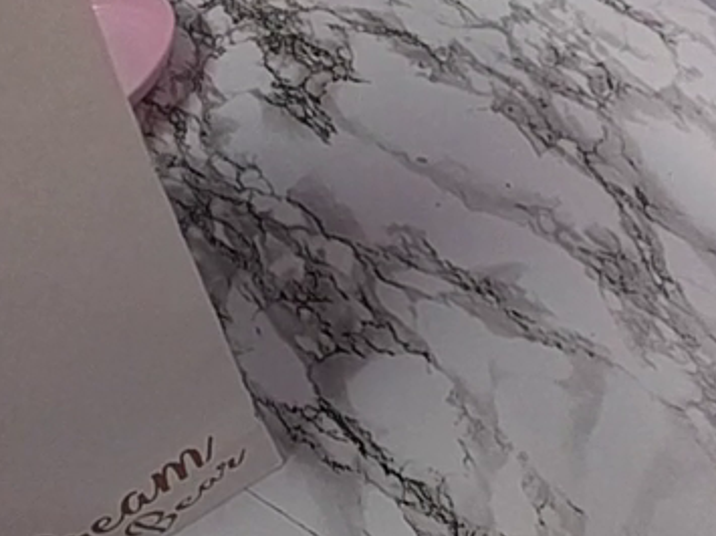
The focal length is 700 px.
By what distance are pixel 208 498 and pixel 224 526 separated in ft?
0.05

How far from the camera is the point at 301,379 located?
1.017ft

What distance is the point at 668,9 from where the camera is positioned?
0.46m

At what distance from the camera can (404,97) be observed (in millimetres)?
415

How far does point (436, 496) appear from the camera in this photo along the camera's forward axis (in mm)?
273

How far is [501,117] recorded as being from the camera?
15.68 inches

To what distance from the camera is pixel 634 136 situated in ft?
1.26

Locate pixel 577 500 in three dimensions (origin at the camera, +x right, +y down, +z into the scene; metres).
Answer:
(0.091, 0.095, 0.266)

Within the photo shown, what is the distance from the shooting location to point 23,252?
13.5cm

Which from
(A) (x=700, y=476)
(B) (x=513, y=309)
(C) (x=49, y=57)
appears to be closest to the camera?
(C) (x=49, y=57)

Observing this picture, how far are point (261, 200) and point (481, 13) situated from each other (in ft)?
0.71

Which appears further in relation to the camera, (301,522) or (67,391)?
(301,522)

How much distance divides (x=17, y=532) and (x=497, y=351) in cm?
21.4

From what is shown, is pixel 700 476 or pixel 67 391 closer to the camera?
pixel 67 391

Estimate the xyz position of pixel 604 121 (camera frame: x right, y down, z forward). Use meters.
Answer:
(0.146, -0.088, 0.392)

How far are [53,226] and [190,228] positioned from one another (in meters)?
0.23

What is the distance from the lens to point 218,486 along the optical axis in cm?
26.5

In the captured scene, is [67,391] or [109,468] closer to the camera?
[67,391]

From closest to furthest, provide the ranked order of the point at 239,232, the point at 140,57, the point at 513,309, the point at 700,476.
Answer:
the point at 700,476
the point at 513,309
the point at 239,232
the point at 140,57

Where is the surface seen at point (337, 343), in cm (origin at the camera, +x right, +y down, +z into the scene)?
(-0.9, 3.5, 31.9)

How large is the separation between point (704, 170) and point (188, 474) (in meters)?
0.32

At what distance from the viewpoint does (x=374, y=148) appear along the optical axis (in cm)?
39.1

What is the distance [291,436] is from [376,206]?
0.13 meters
